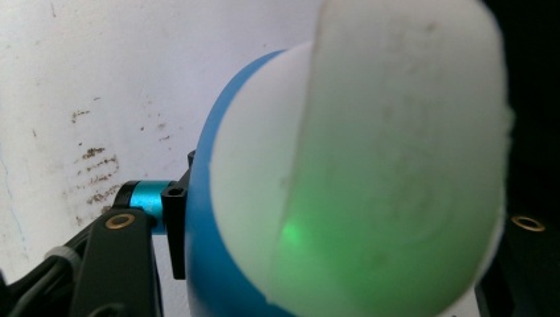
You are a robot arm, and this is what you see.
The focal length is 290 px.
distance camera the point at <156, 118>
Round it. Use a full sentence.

From the lens, the point at <156, 118> is about 9 in away.

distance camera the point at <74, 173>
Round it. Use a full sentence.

From the lens, the point at <74, 173> is about 8 in away.

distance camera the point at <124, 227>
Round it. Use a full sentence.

From the lens, the point at <124, 227> is about 3 in away.

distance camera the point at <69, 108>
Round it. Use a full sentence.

From the lens, the point at <69, 108> is about 9 in away.

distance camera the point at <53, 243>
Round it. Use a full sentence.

From the lens, the point at <53, 243> is about 8 in away.

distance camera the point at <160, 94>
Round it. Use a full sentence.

From the lens, the point at <160, 94> is about 9 in away.

